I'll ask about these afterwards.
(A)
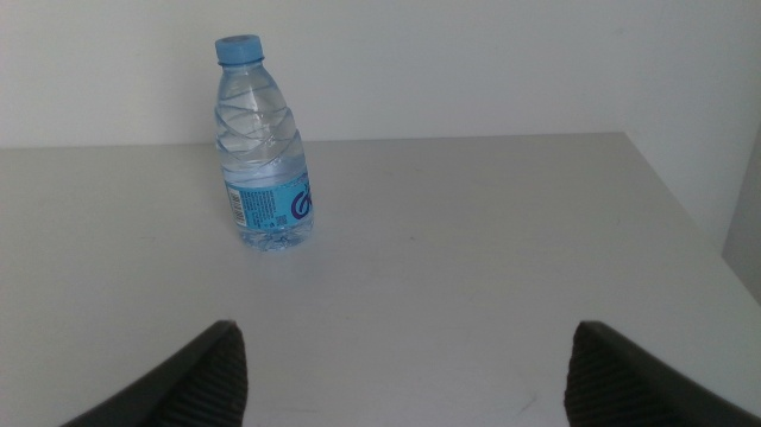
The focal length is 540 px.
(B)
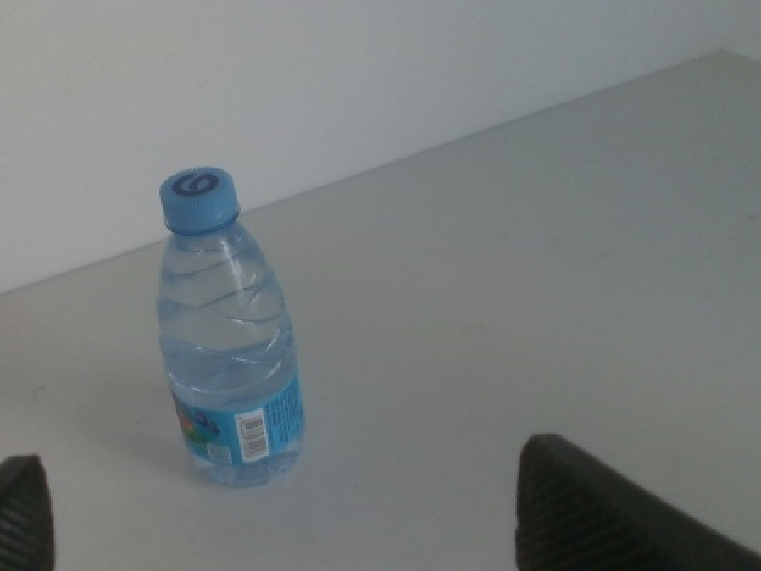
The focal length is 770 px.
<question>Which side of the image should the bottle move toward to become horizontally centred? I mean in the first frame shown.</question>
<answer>Right.</answer>
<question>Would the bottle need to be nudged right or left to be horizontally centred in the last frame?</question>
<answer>Right.</answer>
